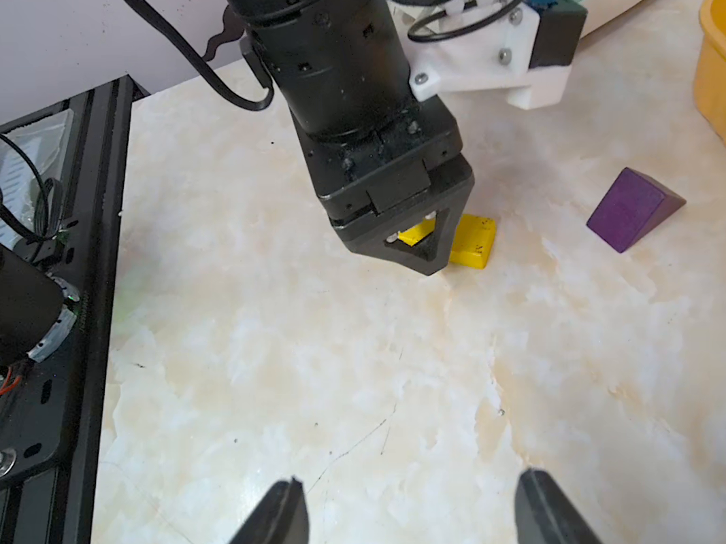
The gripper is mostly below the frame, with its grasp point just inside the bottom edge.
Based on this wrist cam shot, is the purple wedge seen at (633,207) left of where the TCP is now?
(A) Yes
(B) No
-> B
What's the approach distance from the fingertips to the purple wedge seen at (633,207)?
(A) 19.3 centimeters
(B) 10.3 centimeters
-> A
